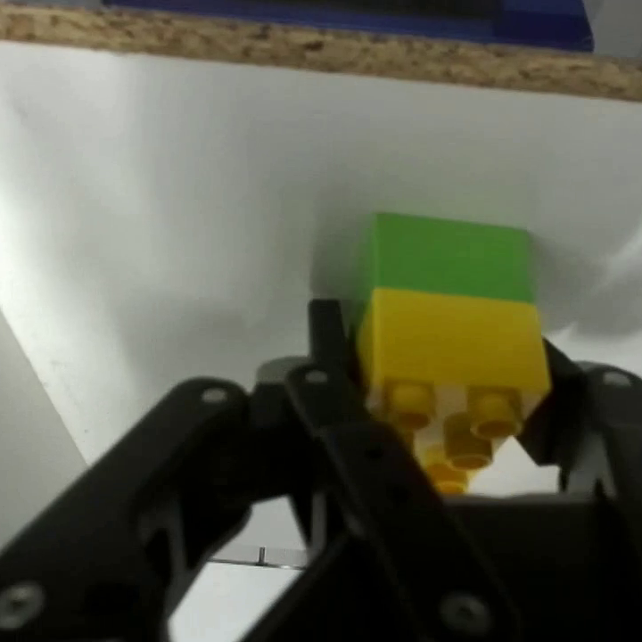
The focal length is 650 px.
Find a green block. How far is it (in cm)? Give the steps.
Position in the image: (431, 255)
Opposite edges: (365, 257), (529, 258)
Apparent size = √((529 - 365)² + (258 - 257)²) = 164 px
Real size ≈ 3.5 cm
Depth = focal length × real size / apparent size = 650 × 3.5 / 164 = 13.9 cm
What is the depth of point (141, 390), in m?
0.21
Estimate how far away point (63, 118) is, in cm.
12.8
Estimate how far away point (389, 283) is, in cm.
13.5
